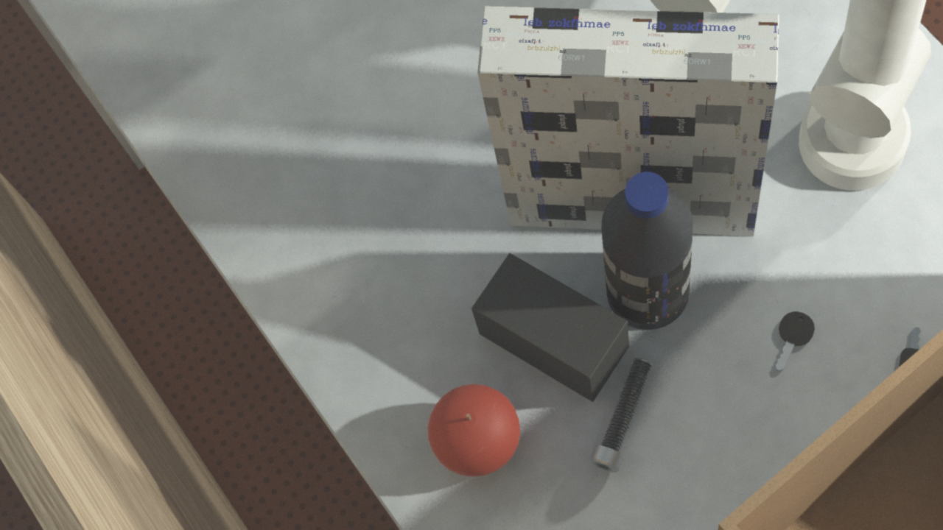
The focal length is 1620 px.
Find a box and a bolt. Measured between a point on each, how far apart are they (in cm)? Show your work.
Box: at (551, 327), depth ≈ 124.5 cm
Bolt: at (621, 419), depth ≈ 126.1 cm
Gap across the image ≈ 9.1 cm
Depth gap = 126.1 − 124.5 = 1.6 cm
Total distance = √(gap across the image² + depth gap²) = √(9.1² + 1.6²) = 9.2 cm
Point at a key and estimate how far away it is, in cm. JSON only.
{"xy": [793, 334], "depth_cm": 128.7}
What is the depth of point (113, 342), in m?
1.909
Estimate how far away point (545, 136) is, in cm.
118.0
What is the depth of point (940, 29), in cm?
208.0
